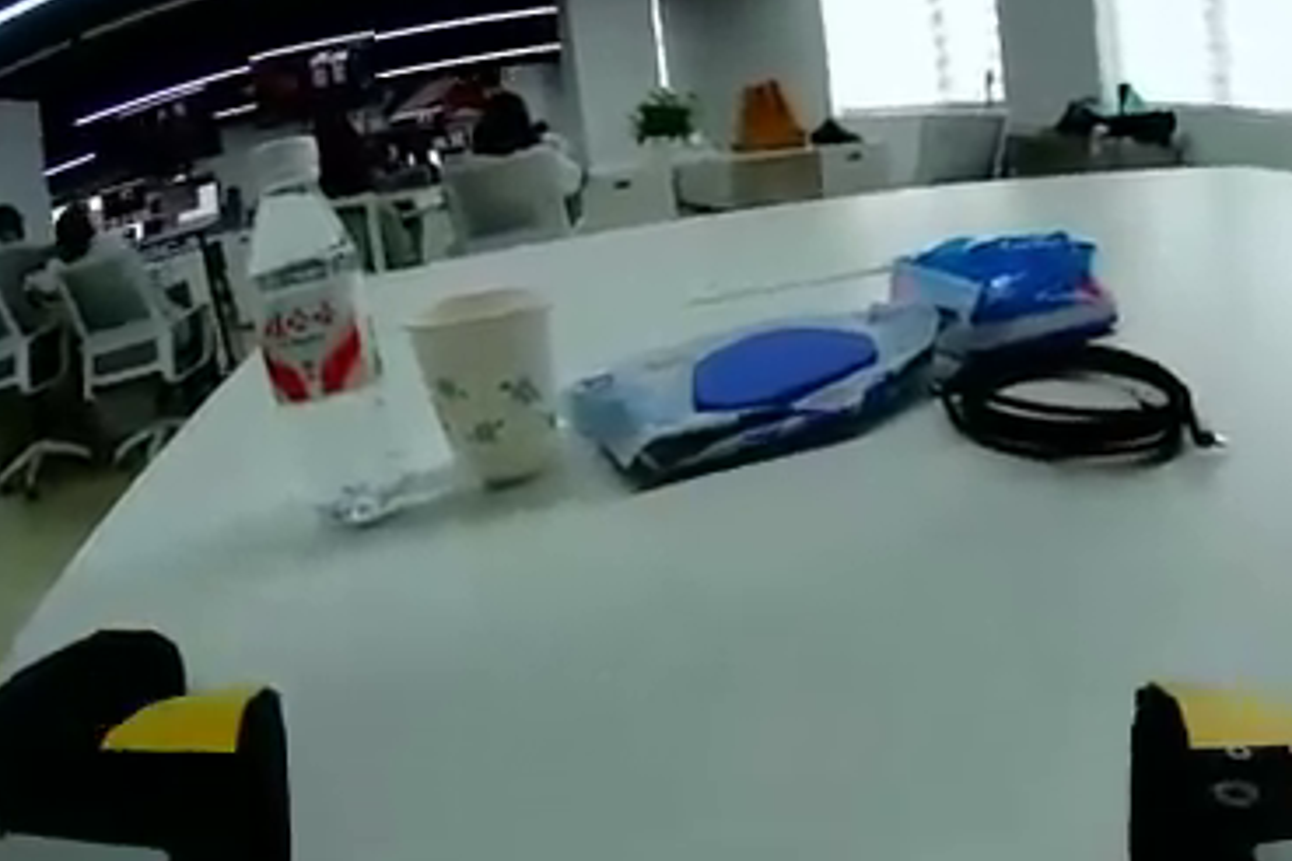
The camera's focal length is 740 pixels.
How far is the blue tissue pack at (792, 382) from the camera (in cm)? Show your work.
Actual size ≈ 19.2 cm
Endpoints: (583, 433), (934, 348)
Size in the image = √((934 - 583)² + (433 - 348)²) = 361 px
Distance = focal length · actual size / size in the image = 740 · 19.2 / 361 = 39.4 cm
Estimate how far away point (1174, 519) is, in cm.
24.3
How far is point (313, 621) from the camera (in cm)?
23.7
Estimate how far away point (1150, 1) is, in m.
2.489
